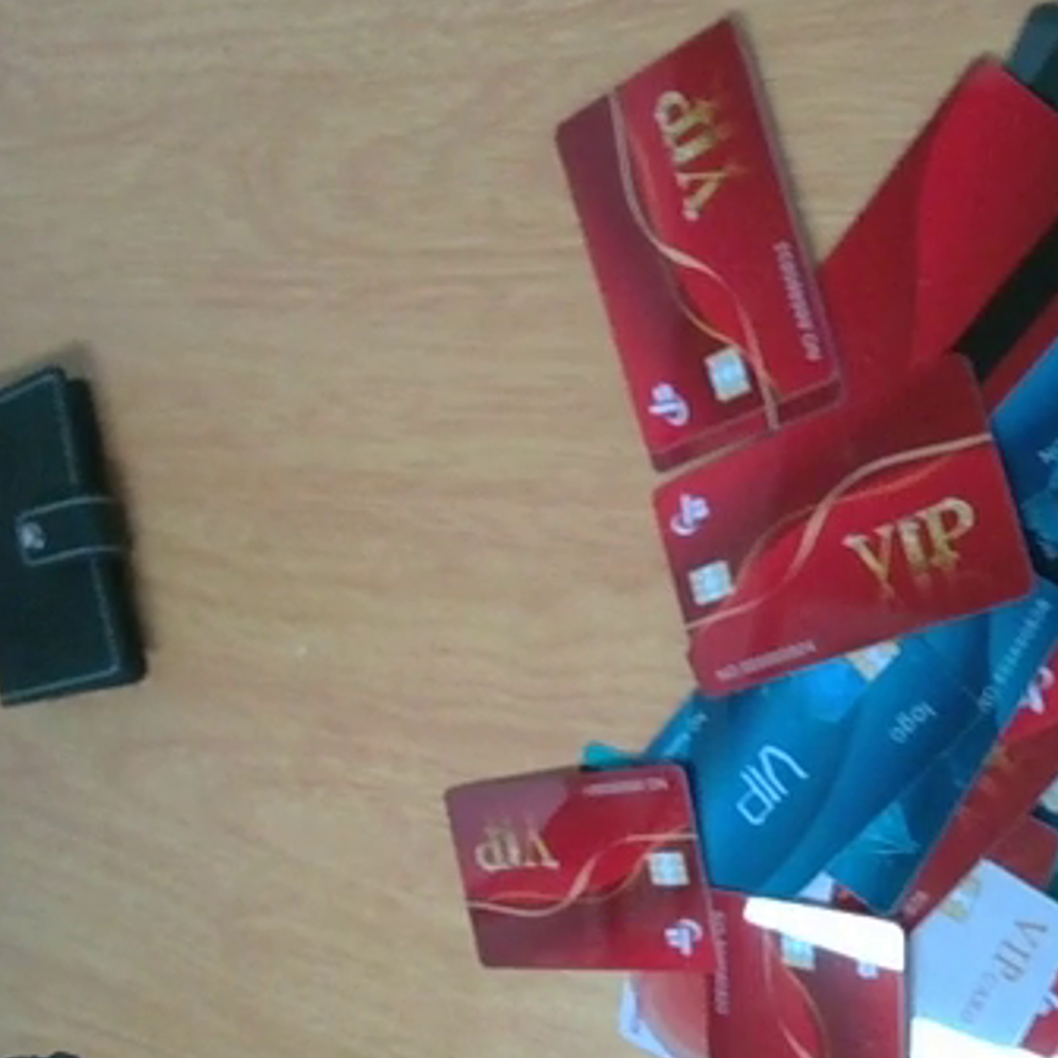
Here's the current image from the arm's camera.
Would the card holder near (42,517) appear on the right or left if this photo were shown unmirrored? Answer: left
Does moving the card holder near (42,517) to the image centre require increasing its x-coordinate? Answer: yes
